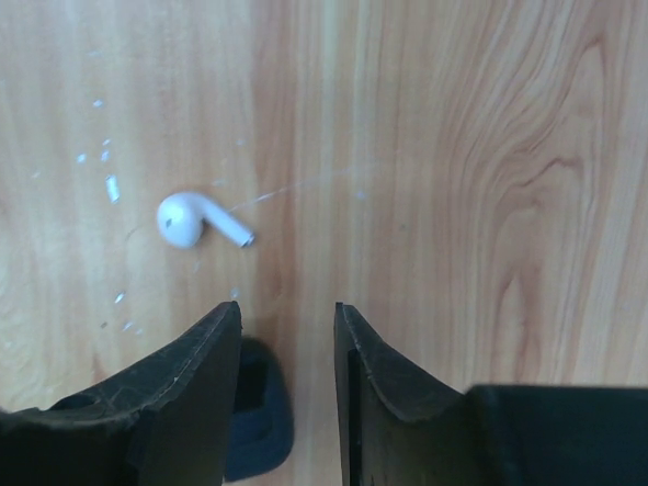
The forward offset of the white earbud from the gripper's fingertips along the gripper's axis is 0.032 m.
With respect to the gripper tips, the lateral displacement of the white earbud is 0.032 m to the left.
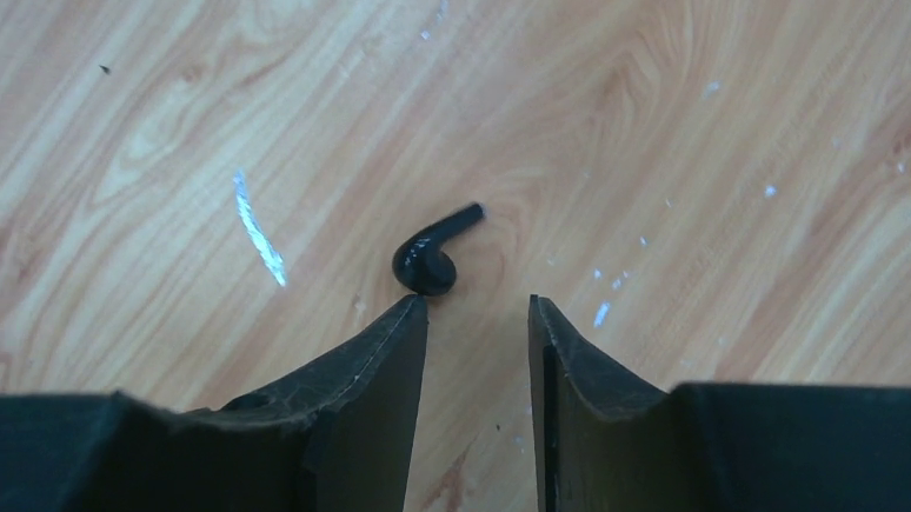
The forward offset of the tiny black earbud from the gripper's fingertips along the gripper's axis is 0.007 m.
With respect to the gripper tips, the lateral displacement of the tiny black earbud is 0.013 m to the left.
